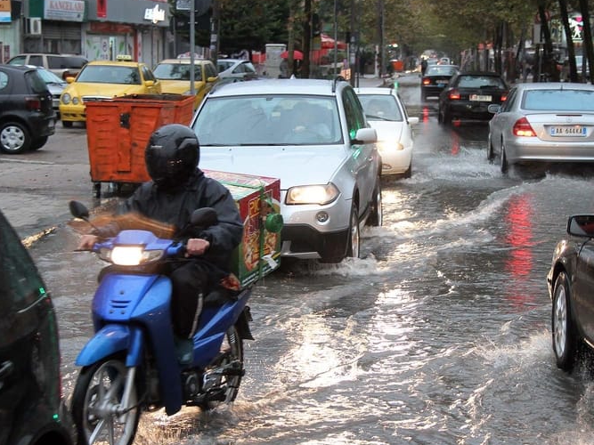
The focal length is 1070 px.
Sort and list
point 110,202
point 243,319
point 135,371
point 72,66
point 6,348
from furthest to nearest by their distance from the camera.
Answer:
point 72,66 > point 110,202 > point 243,319 > point 135,371 > point 6,348

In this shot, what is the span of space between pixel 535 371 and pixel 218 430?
7.53 ft

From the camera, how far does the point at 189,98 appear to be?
651 inches

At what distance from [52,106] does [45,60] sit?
58.9 feet

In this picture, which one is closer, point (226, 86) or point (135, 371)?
point (135, 371)

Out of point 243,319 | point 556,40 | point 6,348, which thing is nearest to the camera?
point 6,348

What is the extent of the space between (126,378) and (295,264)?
558 cm

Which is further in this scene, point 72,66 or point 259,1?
point 72,66

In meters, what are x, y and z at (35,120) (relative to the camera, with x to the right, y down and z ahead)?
(-5.00, -1.95, 20.61)

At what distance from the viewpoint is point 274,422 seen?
5.86 metres

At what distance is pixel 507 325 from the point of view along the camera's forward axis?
26.7ft

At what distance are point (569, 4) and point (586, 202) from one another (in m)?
29.8

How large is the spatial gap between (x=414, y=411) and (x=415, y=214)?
26.2 ft

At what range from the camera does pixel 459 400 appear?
628 centimetres

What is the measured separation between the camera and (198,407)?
19.6 feet

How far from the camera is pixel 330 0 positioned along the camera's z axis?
3465 cm

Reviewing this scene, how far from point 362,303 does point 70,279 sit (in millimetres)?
2711

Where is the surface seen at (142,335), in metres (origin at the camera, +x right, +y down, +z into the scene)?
(-0.71, 0.52, 4.93)

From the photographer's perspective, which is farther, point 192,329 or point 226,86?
point 226,86

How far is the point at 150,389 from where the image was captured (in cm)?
510

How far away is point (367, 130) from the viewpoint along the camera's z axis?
34.6ft

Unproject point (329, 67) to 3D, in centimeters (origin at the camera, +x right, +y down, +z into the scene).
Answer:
(175, -822, 5649)

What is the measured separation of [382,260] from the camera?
422 inches
